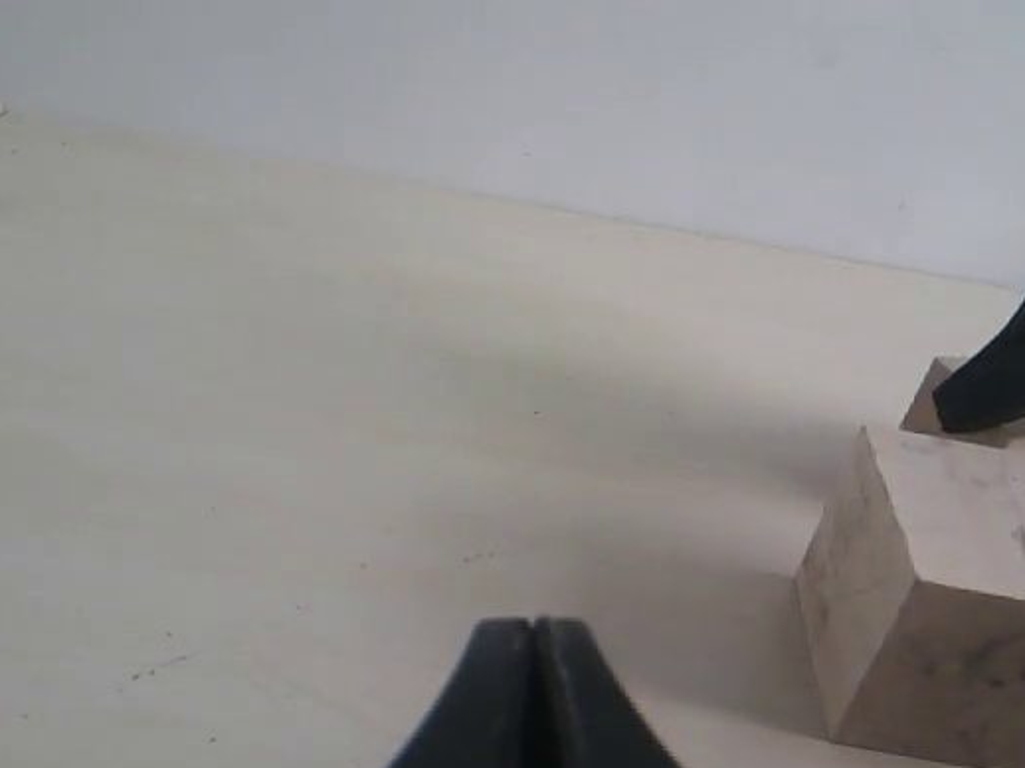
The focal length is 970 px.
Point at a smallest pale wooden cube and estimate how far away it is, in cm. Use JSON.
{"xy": [980, 614], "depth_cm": 28.4}
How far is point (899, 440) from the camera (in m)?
0.340
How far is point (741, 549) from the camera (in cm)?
39.8
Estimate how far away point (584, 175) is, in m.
0.656
